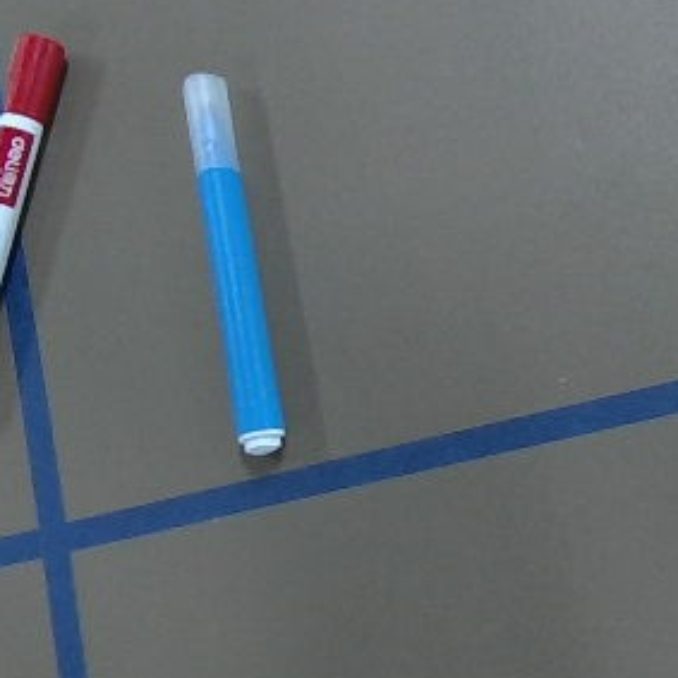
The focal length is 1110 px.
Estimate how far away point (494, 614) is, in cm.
34.3
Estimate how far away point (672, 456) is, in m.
0.341
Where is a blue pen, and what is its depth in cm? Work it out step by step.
Position in the image: (224, 207)
Edges: (205, 75), (265, 454)
Size in pixels = √((265 - 205)² + (454 - 75)²) = 384 px
Actual size ≈ 13.4 cm
Distance from the camera = focal length × actual size / size in pixels = 1110 × 13.4 / 384 = 38.7 cm
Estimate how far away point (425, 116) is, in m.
0.377
